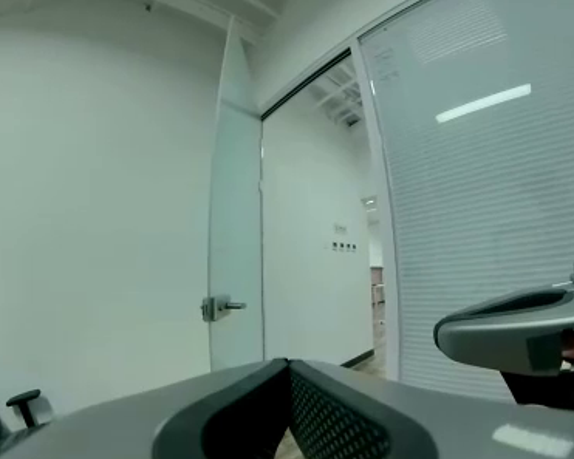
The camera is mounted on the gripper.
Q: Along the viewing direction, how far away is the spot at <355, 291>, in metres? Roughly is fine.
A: 2.47 m.
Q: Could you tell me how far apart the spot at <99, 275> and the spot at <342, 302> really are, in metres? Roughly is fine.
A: 2.07 m.
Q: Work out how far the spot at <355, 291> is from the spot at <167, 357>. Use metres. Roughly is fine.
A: 1.97 m.
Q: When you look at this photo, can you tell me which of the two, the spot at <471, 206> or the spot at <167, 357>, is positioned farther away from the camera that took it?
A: The spot at <167, 357>.
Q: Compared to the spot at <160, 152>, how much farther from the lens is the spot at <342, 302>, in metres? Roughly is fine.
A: 0.92 m.
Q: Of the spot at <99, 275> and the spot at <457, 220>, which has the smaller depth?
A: The spot at <457, 220>.
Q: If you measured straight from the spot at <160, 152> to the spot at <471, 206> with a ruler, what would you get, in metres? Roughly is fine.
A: 1.61 m.
